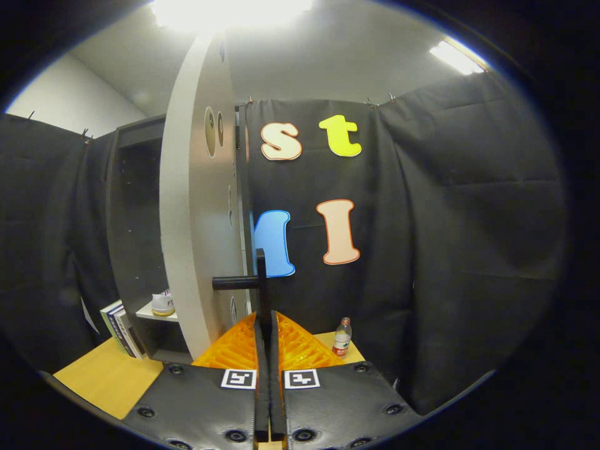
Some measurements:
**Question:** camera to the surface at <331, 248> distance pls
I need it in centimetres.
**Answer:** I'd say 90.8 centimetres.

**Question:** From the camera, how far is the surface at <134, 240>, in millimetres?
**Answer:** Looks like 432 millimetres.

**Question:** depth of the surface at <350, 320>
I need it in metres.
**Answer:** That's 0.899 metres.

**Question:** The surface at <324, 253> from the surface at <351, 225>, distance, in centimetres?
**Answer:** Somewhere around 19.2 centimetres.

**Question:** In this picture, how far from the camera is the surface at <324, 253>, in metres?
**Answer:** Approximately 0.903 metres.

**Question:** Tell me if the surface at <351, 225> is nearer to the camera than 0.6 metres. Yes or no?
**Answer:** no

